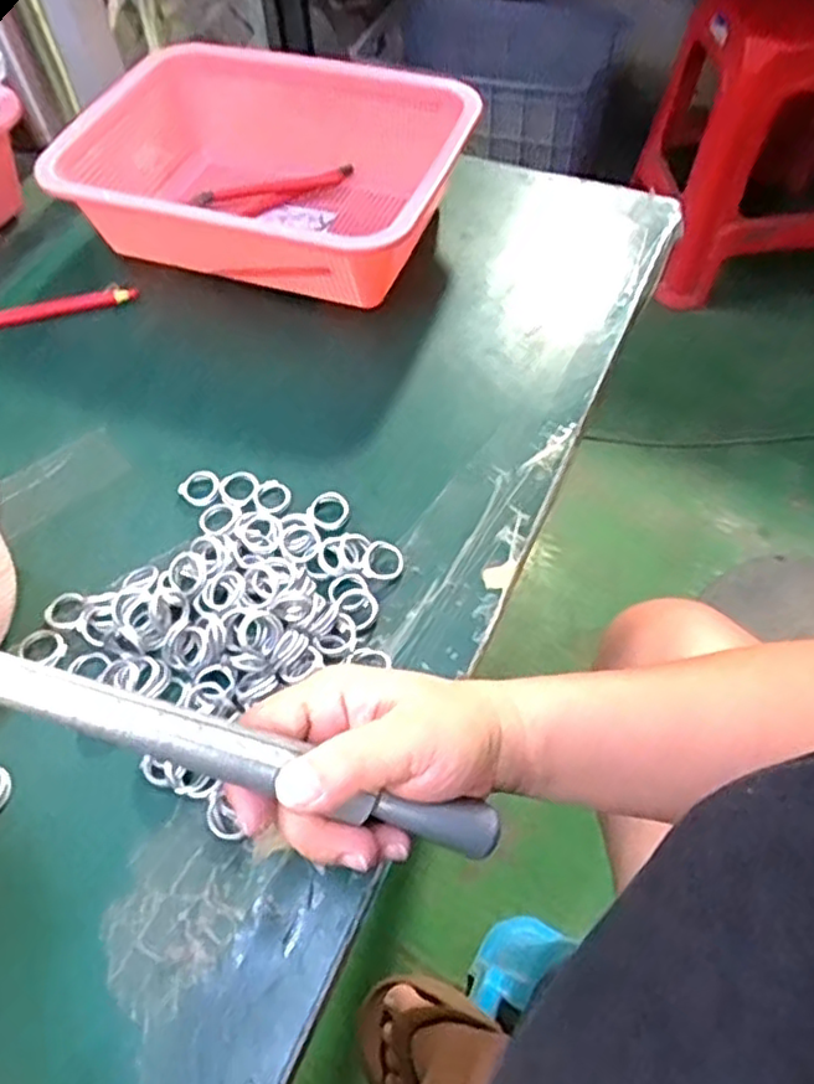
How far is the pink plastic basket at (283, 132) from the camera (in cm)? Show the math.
Opposite edges: (72, 121), (441, 202)
Real span ≈ 27.1 cm
Span in the image = √((441 - 72)² + (202 - 121)²) = 378 px
Focal length ≈ 760 px
Depth = focal length · real span / span in the image = 760 · 27.1 / 378 = 54.5 cm
